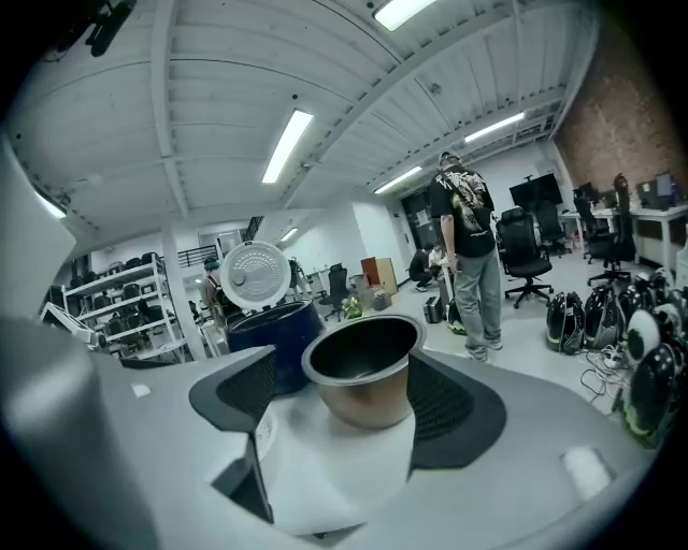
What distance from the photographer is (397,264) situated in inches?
167.25

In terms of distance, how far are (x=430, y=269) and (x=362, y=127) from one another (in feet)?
9.01

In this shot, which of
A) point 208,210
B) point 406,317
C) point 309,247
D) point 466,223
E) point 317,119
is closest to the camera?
point 406,317

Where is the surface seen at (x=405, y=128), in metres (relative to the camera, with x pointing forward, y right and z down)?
(2.048, 1.057, -2.297)

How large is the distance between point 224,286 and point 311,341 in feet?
1.28

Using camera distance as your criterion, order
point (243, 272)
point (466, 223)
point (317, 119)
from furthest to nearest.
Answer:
point (317, 119) > point (466, 223) > point (243, 272)

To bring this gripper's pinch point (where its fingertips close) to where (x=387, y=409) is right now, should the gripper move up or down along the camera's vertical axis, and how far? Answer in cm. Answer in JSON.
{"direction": "down", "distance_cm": 16.0}

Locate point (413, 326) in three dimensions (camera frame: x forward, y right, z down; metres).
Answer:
(0.288, 0.139, 0.108)

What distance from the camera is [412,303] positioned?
2.77 m

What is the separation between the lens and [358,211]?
3.72m

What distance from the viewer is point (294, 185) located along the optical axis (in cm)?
290.8

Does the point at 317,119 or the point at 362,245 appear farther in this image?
the point at 362,245

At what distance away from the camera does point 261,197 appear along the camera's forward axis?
3.07 m

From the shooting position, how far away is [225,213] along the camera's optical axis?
109.02 inches

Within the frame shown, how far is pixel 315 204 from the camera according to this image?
13.582ft

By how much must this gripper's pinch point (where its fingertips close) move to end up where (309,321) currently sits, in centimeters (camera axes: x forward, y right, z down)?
(30.0, -7.5, 8.2)

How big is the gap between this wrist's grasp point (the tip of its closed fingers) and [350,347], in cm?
31.2

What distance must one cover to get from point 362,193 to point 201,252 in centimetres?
702.1

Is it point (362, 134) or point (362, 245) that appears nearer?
point (362, 134)

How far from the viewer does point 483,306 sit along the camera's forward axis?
105.2cm

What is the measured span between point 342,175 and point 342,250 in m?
1.82

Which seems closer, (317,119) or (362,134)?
(317,119)

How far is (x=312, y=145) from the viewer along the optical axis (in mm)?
2079

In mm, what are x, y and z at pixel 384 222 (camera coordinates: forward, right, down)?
(4257, 1185, -1272)

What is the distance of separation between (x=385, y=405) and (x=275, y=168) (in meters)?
2.36

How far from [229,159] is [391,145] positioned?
8.797 feet

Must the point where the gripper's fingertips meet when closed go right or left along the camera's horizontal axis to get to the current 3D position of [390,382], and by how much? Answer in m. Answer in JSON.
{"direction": "right", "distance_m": 0.077}
